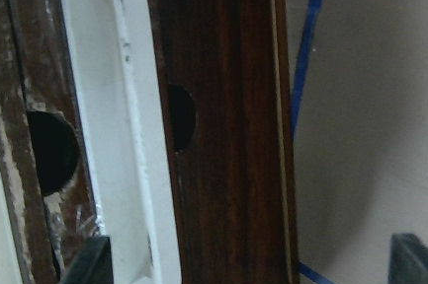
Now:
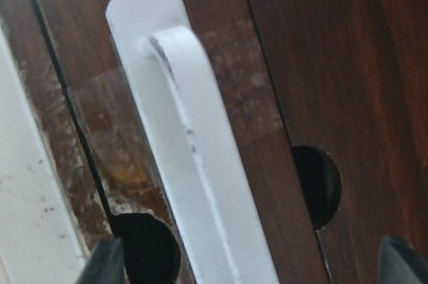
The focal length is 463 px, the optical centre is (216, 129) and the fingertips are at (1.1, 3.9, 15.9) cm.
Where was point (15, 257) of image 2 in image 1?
out of view
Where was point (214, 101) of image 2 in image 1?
[146, 25]
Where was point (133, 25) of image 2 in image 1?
out of view
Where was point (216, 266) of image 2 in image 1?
[111, 165]
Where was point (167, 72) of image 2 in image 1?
out of view
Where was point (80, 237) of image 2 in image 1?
out of view
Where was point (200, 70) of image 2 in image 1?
[140, 0]
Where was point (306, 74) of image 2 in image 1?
[185, 30]
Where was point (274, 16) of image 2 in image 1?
out of view
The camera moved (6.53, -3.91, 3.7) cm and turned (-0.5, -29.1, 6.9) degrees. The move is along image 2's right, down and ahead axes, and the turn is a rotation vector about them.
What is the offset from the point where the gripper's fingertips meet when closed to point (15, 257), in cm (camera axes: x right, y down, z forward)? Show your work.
In image 1: out of view, so can't triangulate
Depth ≈ 17.1 cm
Right of the camera = (x - centre x) * depth / focal length = (15 - 216) * 17.1 / 463 = -7.4 cm
Down from the camera = (y - centre y) * depth / focal length = (257 - 129) * 17.1 / 463 = 4.7 cm
From the fingertips = (right, down, depth) - fingertips = (-7.4, 4.7, 17.1) - (1.1, 3.9, 15.9) = (-8.5, 0.8, 1.2) cm
If I closed now, would that point be between the fingertips? no
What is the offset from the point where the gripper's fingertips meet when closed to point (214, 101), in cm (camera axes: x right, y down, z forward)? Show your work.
In image 1: (146, 25)
Lens distortion: small
Without the rotation = (146, 25) rotated by (0.5, 29.1, -6.9) degrees = (375, 10)
Shift in x = 375 - 214 = 161 px
Pixels from centre = 375 - 216 = 159 px
Depth = (focal length * move right - pixels from centre * move ahead) / shift = (463 * 6.53 - 159 * 3.7) / 161 = (3023.39 - 588.3) / 161 = 2435.09 / 161 = 15.1 cm
Right of the camera = (x - centre x) * depth / focal length = (214 - 216) * 15.1 / 463 = -0.1 cm
Down from the camera = (y - centre y) * depth / focal length = (101 - 129) * 15.1 / 463 = -0.9 cm
From the fingertips = (right, down, depth) - fingertips = (-0.1, -0.9, 15.1) - (1.1, 3.9, 15.9) = (-1.2, -4.8, -0.8) cm
If I closed now, would that point be between the fingertips? no
